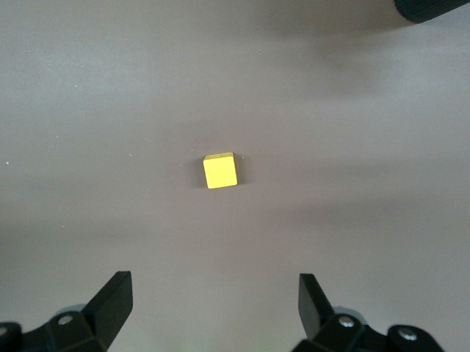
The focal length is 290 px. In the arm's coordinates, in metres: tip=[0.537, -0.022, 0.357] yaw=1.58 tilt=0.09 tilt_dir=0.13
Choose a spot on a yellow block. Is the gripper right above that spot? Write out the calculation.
Yellow block: pixel (219, 165)
Where the gripper would land: (226, 174)
Error right in the image ≈ -0.011 m
Error up in the image ≈ 0.016 m
Image right, in the arm's axes = (cos(yaw), sin(yaw)) = (cos(1.58), sin(1.58)) = (-0.009, 1.000)
Image up, in the arm's axes = (-sin(yaw), cos(yaw)) = (-1.000, -0.009)
Move = error right × image right + error up × image up = -0.011 × (-0.009, 1.000) + 0.016 × (-1.000, -0.009) = (-0.016, -0.011) m
Goal = tip + move = (0.537, -0.022) + (-0.016, -0.011) = (0.521, -0.033) m
Distance to move = √((-0.016)² + (-0.011)²) = 0.019 m
Lined up (within 0.02 m)? 0.019 < 0.02, so yes
